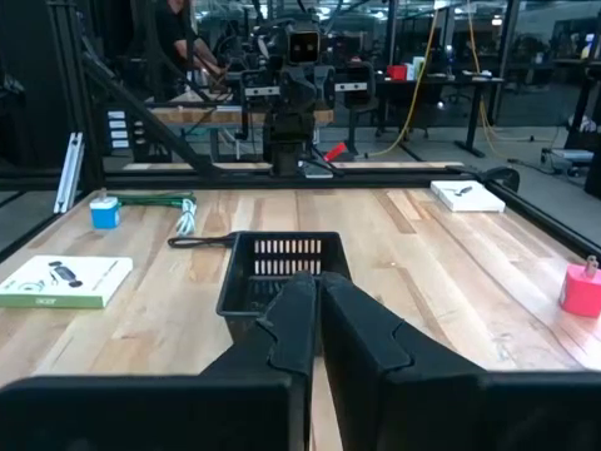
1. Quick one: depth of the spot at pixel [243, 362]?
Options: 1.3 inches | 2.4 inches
2.4 inches
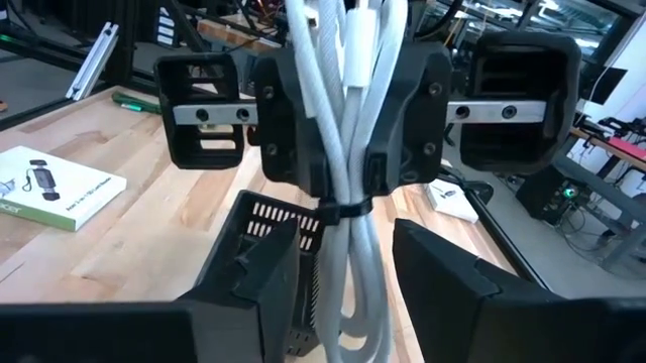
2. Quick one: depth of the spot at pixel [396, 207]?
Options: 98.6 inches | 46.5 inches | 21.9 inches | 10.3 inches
21.9 inches
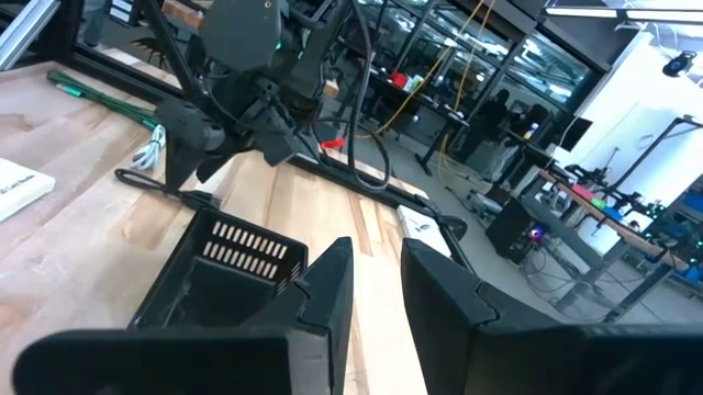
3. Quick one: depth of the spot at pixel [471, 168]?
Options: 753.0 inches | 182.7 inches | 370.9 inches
182.7 inches
